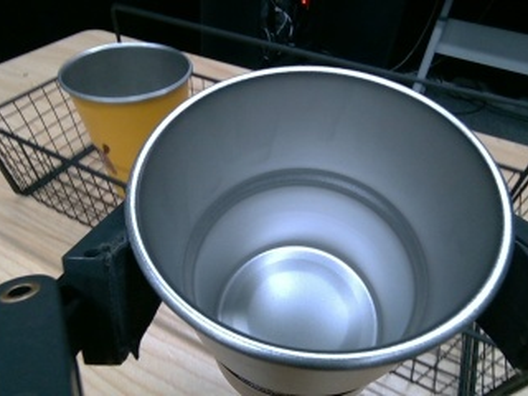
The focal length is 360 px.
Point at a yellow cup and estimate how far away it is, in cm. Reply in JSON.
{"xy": [122, 80], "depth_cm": 28.0}
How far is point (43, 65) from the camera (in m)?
0.48
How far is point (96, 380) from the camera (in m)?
0.21
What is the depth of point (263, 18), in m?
1.65
